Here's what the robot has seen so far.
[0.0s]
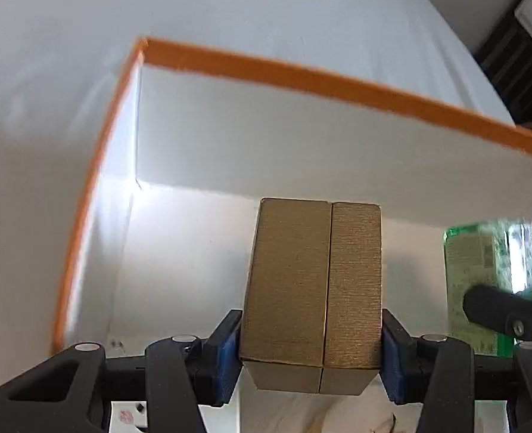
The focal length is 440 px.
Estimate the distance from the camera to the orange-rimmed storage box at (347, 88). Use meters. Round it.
0.23 m.

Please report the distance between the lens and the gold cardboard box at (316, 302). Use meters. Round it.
0.13 m.

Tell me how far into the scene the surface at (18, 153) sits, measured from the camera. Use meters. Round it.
0.28 m.

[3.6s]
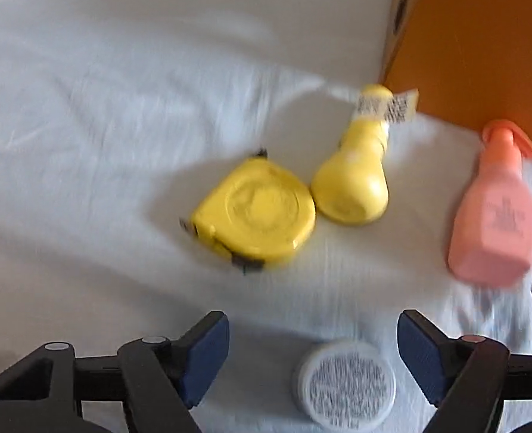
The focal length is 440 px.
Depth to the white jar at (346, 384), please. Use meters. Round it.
0.18 m.

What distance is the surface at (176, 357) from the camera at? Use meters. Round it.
0.10 m.

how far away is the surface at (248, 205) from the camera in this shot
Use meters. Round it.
0.22 m.

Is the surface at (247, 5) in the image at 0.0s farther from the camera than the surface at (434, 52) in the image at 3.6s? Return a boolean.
True

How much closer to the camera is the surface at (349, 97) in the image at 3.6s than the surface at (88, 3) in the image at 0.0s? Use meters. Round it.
0.11 m.

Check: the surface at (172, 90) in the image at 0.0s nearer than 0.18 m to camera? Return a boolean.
False

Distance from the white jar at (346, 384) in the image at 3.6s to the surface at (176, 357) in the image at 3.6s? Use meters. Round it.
0.10 m.

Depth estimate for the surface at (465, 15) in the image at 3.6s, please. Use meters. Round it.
0.19 m.

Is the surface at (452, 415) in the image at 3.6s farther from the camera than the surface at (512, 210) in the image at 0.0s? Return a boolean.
False

